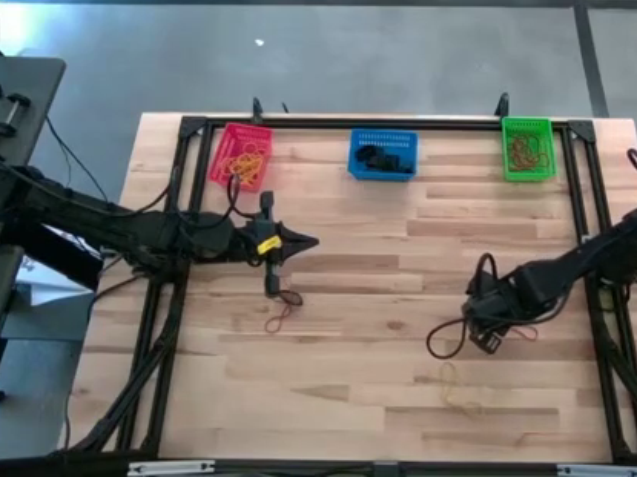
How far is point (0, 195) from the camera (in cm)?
73.5
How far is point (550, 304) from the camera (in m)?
0.76
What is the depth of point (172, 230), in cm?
78.7
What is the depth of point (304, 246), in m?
0.86
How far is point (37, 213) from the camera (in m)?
0.74
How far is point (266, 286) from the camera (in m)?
0.81
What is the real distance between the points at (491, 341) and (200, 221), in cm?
55.3
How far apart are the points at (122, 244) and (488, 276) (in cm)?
67.3
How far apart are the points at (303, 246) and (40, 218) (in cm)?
41.9
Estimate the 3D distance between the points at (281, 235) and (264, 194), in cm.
7.8
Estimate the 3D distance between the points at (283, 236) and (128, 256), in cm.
30.3
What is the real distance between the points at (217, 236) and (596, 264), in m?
0.56
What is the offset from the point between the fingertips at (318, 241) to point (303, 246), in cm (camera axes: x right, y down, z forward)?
-2.4, 0.6, -2.1
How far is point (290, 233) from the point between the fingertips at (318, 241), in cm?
5.4
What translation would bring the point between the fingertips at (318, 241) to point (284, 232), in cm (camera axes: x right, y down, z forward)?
-5.4, -1.9, -3.8
